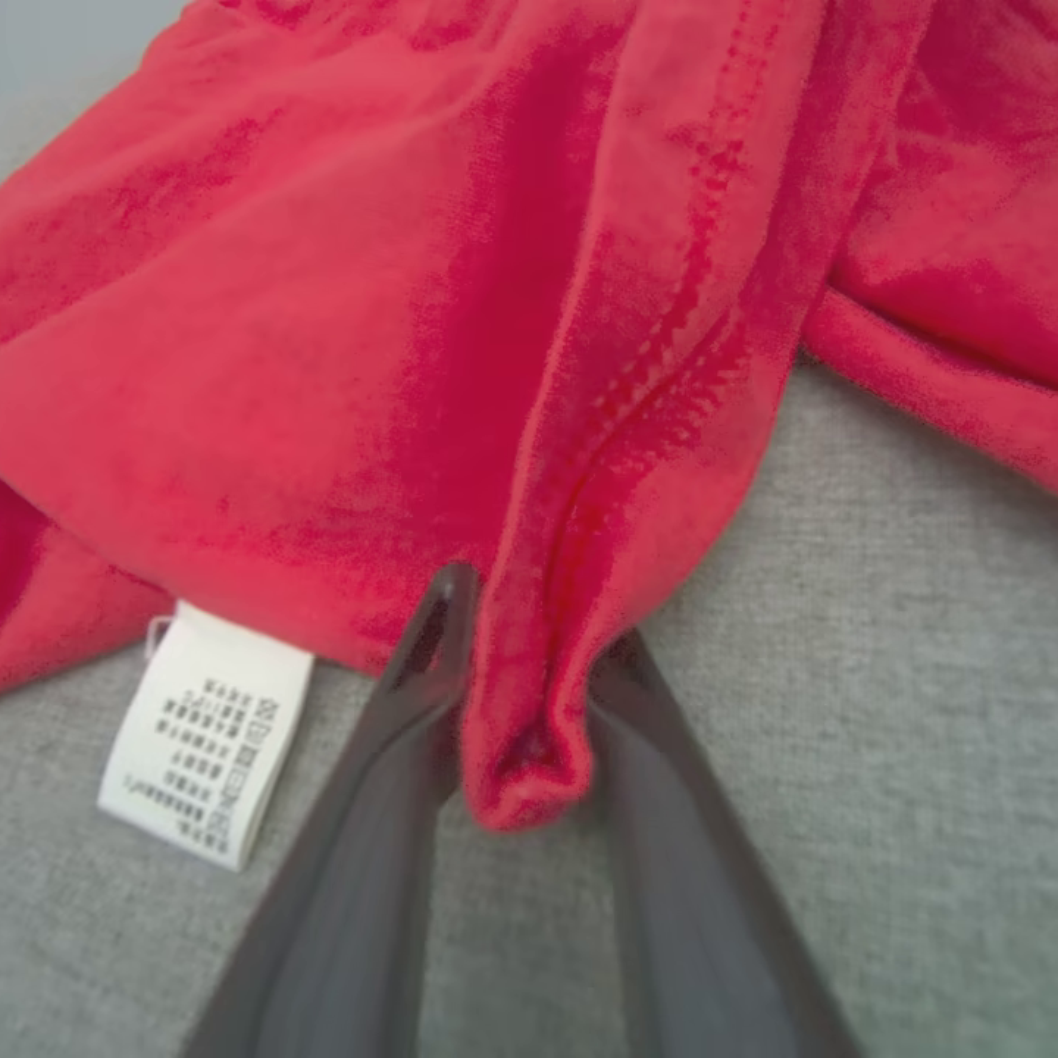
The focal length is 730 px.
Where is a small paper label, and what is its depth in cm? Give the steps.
Pixel: (197, 754)
Opposite edges: (165, 840), (248, 631)
Apparent size = √((248 - 165)² + (840 - 631)²) = 225 px
Physical size ≈ 3.1 cm
Depth = focal length × physical size / apparent size = 730 × 3.1 / 225 = 10.1 cm
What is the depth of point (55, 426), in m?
0.116
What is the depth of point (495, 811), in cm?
7.8
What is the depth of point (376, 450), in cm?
10.0
